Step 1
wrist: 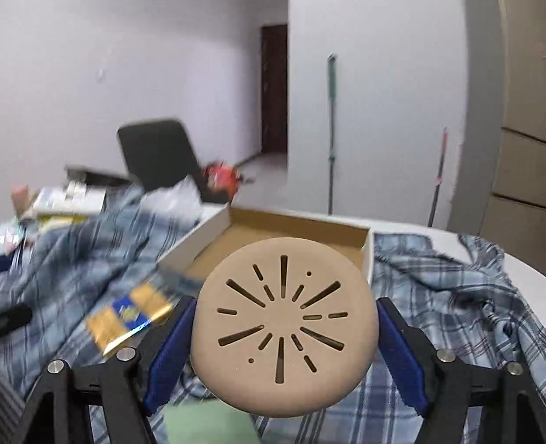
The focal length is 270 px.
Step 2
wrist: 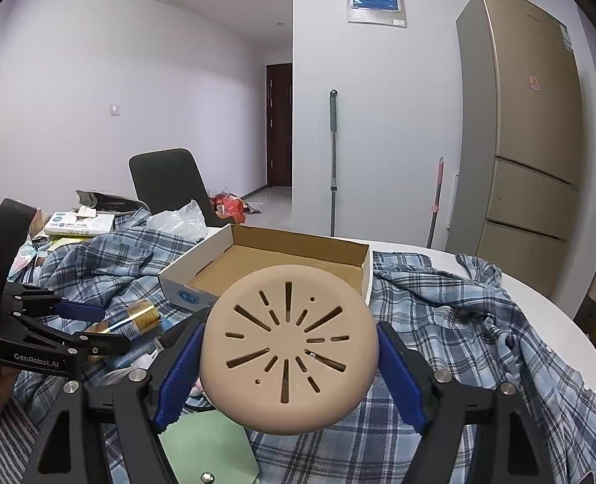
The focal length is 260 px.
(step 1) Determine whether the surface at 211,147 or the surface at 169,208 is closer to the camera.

The surface at 169,208

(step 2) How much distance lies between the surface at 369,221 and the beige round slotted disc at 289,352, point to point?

Around 4.6 feet

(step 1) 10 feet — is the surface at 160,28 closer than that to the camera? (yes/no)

Yes

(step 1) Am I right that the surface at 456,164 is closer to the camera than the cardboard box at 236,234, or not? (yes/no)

No

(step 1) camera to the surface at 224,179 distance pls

Around 7.9 feet

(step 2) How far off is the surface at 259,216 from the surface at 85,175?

Around 6.6 feet

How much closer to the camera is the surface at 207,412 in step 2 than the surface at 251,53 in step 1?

10.6 feet

